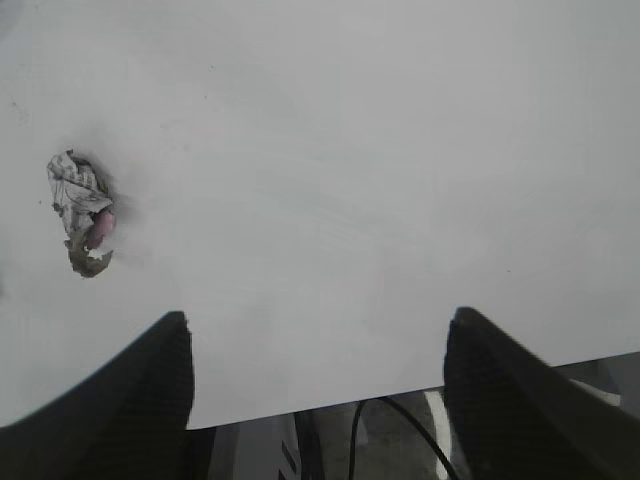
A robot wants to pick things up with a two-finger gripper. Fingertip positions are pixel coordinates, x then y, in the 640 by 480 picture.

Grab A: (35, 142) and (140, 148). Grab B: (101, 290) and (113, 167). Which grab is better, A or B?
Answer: B

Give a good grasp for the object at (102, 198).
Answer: [[52, 240], [131, 189]]

